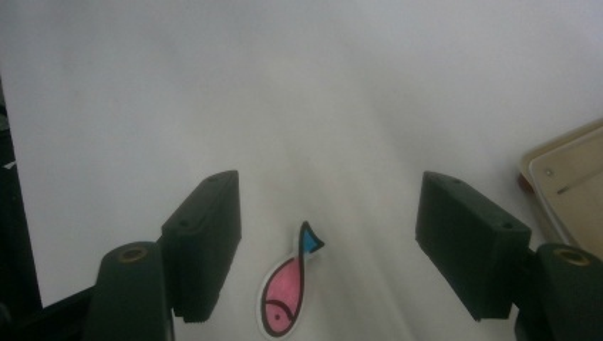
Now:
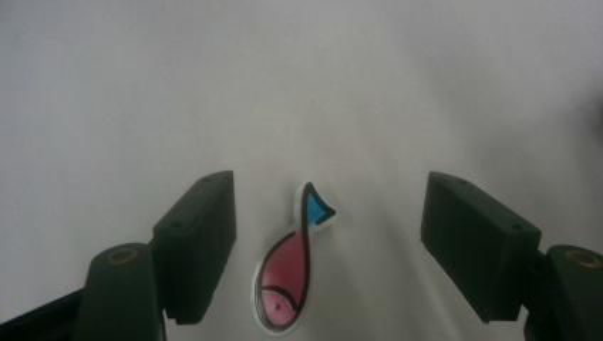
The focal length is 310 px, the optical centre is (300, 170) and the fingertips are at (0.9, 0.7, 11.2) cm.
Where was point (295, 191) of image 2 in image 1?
[294, 227]
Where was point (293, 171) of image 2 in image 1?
[292, 212]
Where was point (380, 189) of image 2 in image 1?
[358, 229]
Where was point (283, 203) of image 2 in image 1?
[284, 237]
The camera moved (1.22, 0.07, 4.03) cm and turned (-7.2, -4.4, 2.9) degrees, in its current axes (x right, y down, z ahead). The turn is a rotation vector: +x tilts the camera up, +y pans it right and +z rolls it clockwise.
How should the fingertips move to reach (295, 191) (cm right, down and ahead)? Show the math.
Same point in image 1: (294, 227)
Lens distortion: small
Without the rotation = (294, 227) rotated by (7.2, 4.4, -2.9) degrees = (320, 187)
Shift in x = 320 - 295 = 25 px
Pixels from centre = 320 - 300 = 20 px
Depth = (focal length · move right - pixels from centre · move ahead) / shift = (310 · 1.22 - 20 · 4.03) / 25 = (378.2 - 80.6) / 25 = 297.6 / 25 = 11.9 cm
Right of the camera = (x - centre x) · depth / focal length = (295 - 300) · 11.9 / 310 = -0.2 cm
Down from the camera = (y - centre y) · depth / focal length = (191 - 170) · 11.9 / 310 = 0.8 cm
From the fingertips = (right, down, depth) - fingertips = (-0.2, 0.8, 11.9) - (0.9, 0.7, 11.2) = (-1.1, 0.1, 0.7) cm
Between the fingers? maybe
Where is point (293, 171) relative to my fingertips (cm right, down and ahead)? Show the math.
Same point in image 1: (292, 212)
Lens distortion: small
Without the rotation = (292, 212) rotated by (7.2, 4.4, -2.9) degrees = (317, 173)
Shift in x = 317 - 293 = 24 px
Pixels from centre = 317 - 300 = 17 px
Depth = (focal length · move right - pixels from centre · move ahead) / shift = (310 · 1.22 - 17 · 4.03) / 24 = (378.2 - 68.51) / 24 = 309.69 / 24 = 12.9 cm
Right of the camera = (x - centre x) · depth / focal length = (293 - 300) · 12.9 / 310 = -0.3 cm
Down from the camera = (y - centre y) · depth / focal length = (171 - 170) · 12.9 / 310 = 0.0 cm
From the fingertips = (right, down, depth) - fingertips = (-0.3, 0.0, 12.9) - (0.9, 0.7, 11.2) = (-1.2, -0.7, 1.7) cm
Between the fingers? no
